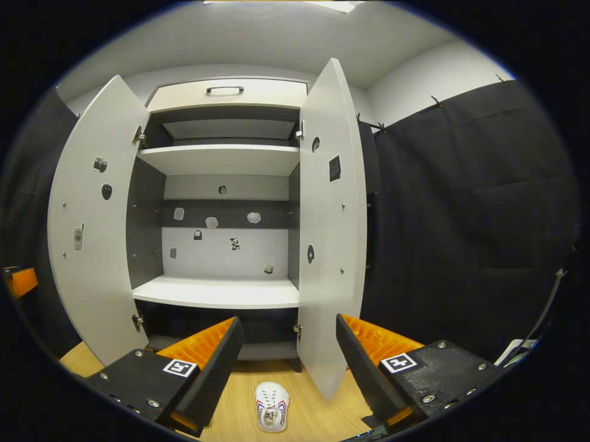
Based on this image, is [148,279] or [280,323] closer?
[148,279]

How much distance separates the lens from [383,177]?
1.193 meters

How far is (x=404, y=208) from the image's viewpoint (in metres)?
1.069

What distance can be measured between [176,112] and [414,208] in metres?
1.285

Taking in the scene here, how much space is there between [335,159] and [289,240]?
0.565 m

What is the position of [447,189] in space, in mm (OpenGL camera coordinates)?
(817, 197, -801)

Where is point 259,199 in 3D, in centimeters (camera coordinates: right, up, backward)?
(-15.5, 10.4, -83.1)

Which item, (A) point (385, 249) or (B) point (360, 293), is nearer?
(B) point (360, 293)

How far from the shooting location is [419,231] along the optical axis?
0.964 meters

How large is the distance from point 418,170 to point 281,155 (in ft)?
2.879

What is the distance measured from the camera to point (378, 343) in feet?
0.317

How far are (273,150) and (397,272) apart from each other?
3.437ft

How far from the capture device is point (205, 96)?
48.2 cm

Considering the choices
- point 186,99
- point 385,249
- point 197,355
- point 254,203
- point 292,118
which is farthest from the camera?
point 385,249

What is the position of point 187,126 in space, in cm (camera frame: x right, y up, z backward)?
(-43.4, 44.7, -63.0)

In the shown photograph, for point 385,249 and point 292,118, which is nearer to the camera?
point 292,118

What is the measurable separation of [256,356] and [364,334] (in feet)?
1.826

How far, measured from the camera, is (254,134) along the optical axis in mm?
788

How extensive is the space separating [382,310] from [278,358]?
2.888 feet

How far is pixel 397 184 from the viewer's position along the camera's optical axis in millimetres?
1134

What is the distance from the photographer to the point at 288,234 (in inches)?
33.35

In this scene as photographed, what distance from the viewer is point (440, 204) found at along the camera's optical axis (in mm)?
845

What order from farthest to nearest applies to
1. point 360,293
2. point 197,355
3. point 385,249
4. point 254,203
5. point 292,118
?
1. point 385,249
2. point 254,203
3. point 292,118
4. point 360,293
5. point 197,355
